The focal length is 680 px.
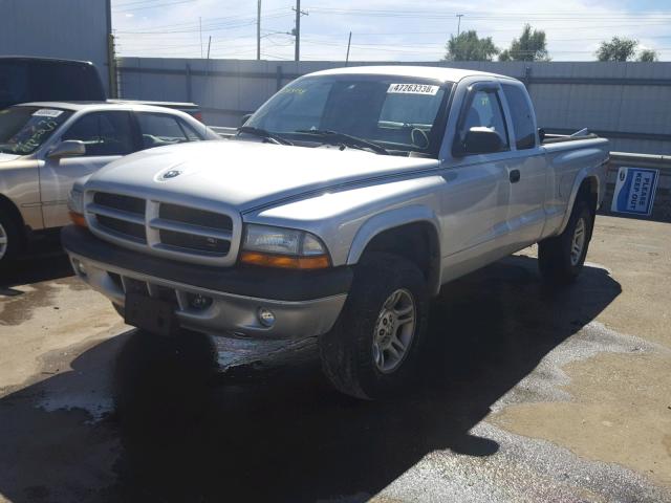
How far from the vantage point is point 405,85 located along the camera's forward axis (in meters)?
4.72

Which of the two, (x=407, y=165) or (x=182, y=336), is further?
(x=182, y=336)

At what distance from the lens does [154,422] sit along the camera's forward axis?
3586 mm

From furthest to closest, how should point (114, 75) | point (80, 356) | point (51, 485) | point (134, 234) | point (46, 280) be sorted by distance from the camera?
point (114, 75)
point (46, 280)
point (80, 356)
point (134, 234)
point (51, 485)

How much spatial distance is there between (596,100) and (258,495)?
18.1 metres

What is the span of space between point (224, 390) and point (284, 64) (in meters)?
19.7

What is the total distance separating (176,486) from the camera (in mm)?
3012

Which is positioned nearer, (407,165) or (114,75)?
(407,165)

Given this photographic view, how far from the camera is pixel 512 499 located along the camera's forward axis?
304 cm

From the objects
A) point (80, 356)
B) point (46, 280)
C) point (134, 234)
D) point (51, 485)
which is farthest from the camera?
point (46, 280)

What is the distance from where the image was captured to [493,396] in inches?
163

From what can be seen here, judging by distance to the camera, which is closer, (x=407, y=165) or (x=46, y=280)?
(x=407, y=165)

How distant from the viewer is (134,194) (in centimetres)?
362

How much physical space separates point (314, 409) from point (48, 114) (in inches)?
177

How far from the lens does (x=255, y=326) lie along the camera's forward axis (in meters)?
3.32

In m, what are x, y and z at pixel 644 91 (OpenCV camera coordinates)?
(8.11, -4.20, 17.91)

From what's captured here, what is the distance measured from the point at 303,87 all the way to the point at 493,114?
1.47 meters

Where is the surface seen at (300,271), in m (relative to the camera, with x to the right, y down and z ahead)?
(-0.17, 0.10, 3.26)

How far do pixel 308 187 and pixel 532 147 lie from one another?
2866 mm

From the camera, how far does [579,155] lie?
21.3ft

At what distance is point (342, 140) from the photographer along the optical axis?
14.7 ft

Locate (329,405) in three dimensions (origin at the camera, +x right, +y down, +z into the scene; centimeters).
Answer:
(-3, 88, 391)

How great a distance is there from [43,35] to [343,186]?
695 inches
